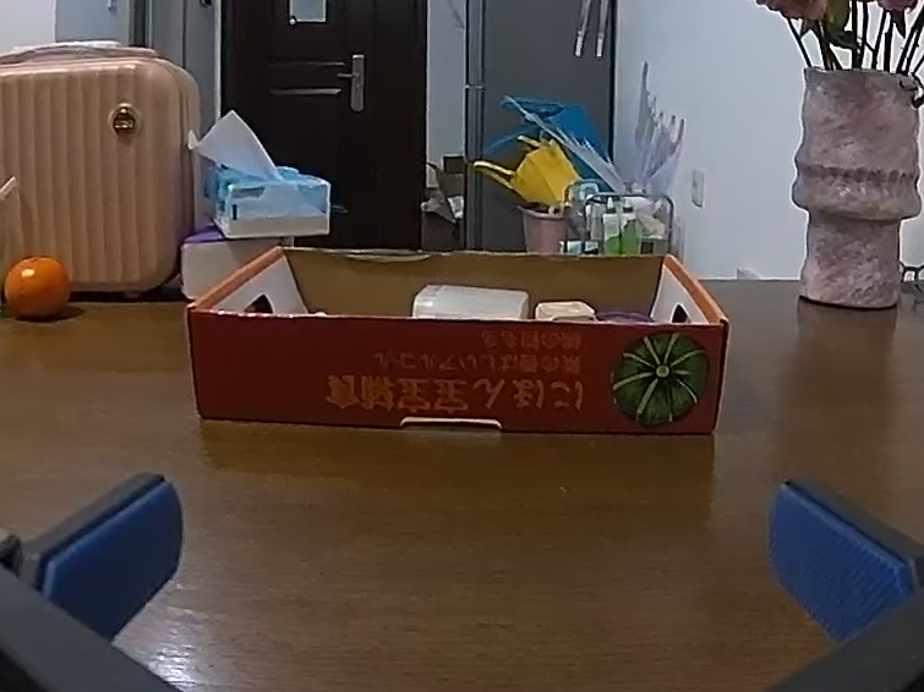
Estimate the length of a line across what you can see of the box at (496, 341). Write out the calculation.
Real span ≈ 31.8 cm
Endpoints: (188, 335), (724, 346)
Span in the image = √((724 − 188)² + (346 − 335)²) = 536 px
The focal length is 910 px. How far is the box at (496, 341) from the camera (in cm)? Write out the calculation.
Distance from the camera = focal length × real span ÷ span in the image = 910 × 31.8 ÷ 536 = 54.0 cm
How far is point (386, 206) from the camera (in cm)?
505.8
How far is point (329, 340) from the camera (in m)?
0.524
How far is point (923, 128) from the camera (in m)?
1.068
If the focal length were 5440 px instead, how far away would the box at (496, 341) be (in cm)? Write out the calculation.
Distance from the camera = focal length × real span ÷ span in the image = 5440 × 31.8 ÷ 536 = 322.7 cm
